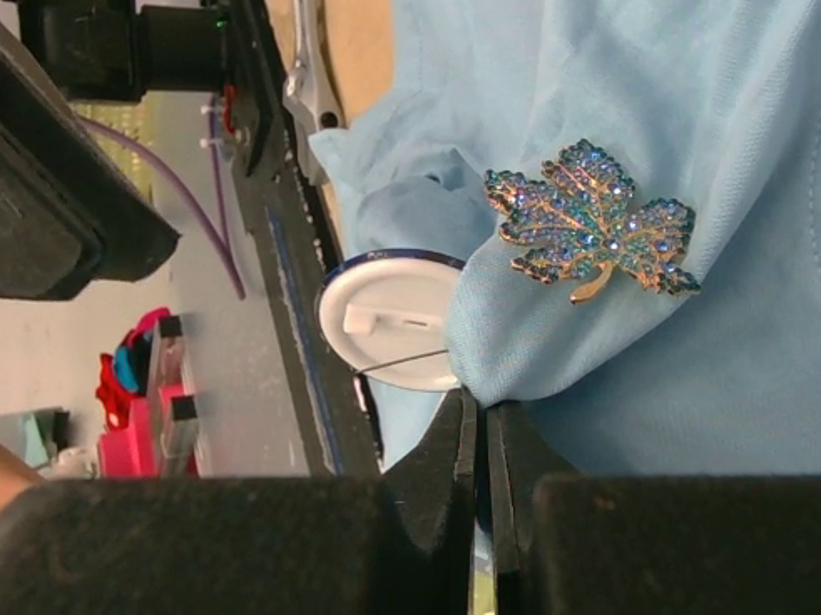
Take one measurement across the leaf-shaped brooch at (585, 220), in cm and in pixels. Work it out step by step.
Actual size ≈ 3.6 cm
Opposite edges: (499, 229), (693, 211)
Size in pixels = √((693 − 499)² + (229 − 211)²) = 195 px
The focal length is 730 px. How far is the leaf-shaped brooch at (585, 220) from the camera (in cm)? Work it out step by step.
Depth = focal length × actual size ÷ size in pixels = 730 × 3.6 ÷ 195 = 13.5 cm
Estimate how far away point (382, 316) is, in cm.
15.9
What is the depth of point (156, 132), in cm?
94.9
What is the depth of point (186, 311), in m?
0.86
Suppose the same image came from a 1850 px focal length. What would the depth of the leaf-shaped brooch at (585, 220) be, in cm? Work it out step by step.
Depth = focal length × actual size ÷ size in pixels = 1850 × 3.6 ÷ 195 = 34.2 cm
